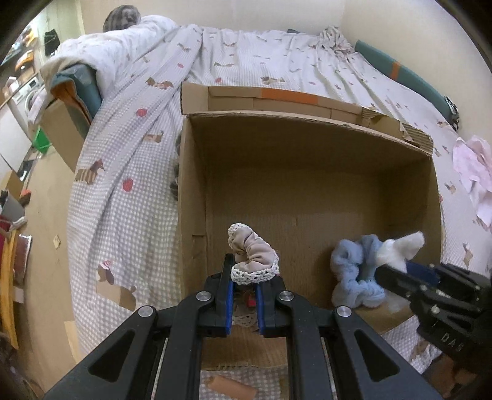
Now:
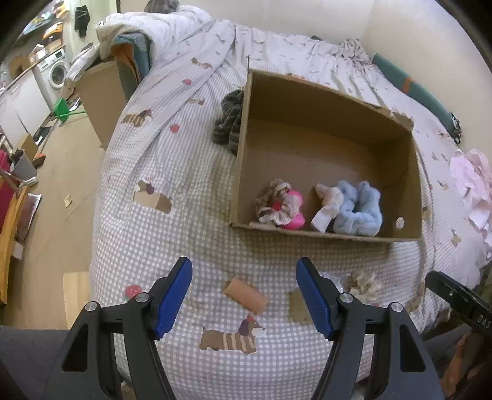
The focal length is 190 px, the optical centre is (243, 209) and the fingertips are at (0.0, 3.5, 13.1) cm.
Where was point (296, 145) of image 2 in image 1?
[279, 197]
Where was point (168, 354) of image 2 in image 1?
out of view
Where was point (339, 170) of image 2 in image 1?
[335, 221]
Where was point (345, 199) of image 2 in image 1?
[348, 267]
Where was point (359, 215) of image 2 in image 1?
[364, 286]
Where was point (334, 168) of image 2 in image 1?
[330, 219]
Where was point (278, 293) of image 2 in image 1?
[266, 383]
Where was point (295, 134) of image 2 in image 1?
[277, 182]
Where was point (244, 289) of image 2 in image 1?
[229, 385]
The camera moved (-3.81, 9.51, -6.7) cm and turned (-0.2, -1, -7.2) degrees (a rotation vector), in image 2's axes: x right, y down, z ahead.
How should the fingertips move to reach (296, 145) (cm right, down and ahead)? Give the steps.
In image 1: (279, 197)
Lens distortion: too large to triangulate
Estimated depth ≈ 28.8 cm
Right of the camera ≈ 8.6 cm
Down from the camera ≈ -10.5 cm
Offset = (right, down, depth) − fingertips = (8.6, -10.5, 28.8) − (0.0, 3.5, 13.1) = (8.6, -14.0, 15.7) cm
Is that point where the fingertips would close? no
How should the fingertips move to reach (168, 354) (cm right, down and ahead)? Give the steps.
In image 1: out of view, so can't triangulate
Estimated depth ≈ 15.0 cm
Right of the camera ≈ -8.2 cm
Down from the camera ≈ 15.9 cm
Offset = (right, down, depth) − fingertips = (-8.2, 15.9, 15.0) − (0.0, 3.5, 13.1) = (-8.2, 12.4, 1.9) cm
Is that point where the fingertips would close? no
